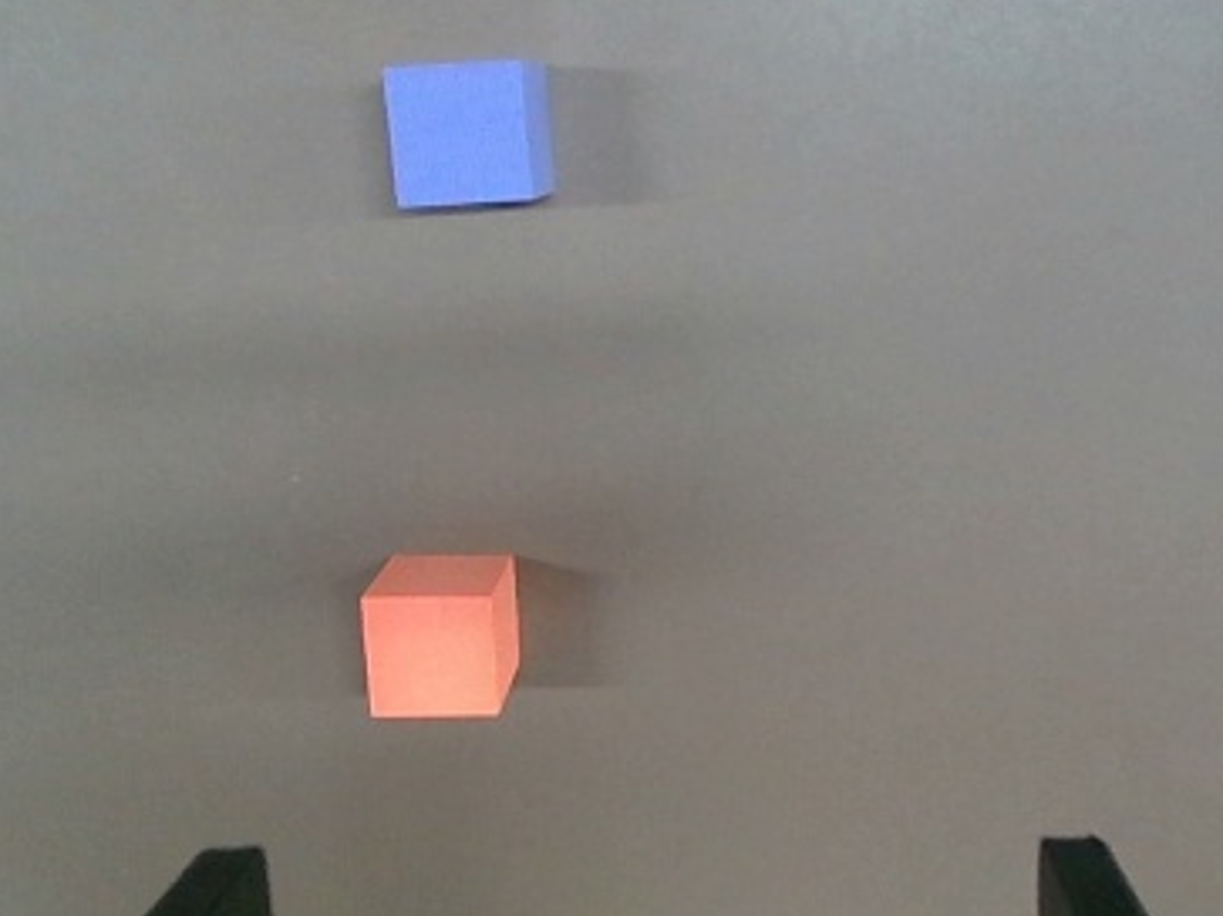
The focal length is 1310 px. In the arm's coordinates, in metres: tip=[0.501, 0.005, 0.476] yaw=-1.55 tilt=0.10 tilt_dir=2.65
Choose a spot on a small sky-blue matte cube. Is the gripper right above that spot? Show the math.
Small sky-blue matte cube: pixel (469, 122)
Where the gripper would land: (757, 316)
Offset right in the picture ≈ -0.120 m
Offset up in the picture ≈ 0.094 m
Picture right, in the arm's axes = (cos(yaw), sin(yaw)) = (cos(-1.55), sin(-1.55)) = (0.021, -1.000)
Picture up, in the arm's axes = (-sin(yaw), cos(yaw)) = (1.000, 0.021)
Move = offset right · picture right + offset up · picture up = -0.120 · (0.021, -1.000) + 0.094 · (1.000, 0.021) = (0.091, 0.122) m
Goal = tip + move = (0.501, 0.005) + (0.091, 0.122) = (0.592, 0.127) m
Length of the move = √(0.091² + 0.122²) = 0.152 m
Lined up (within 0.02 m)? 0.152 ≥ 0.02, so no
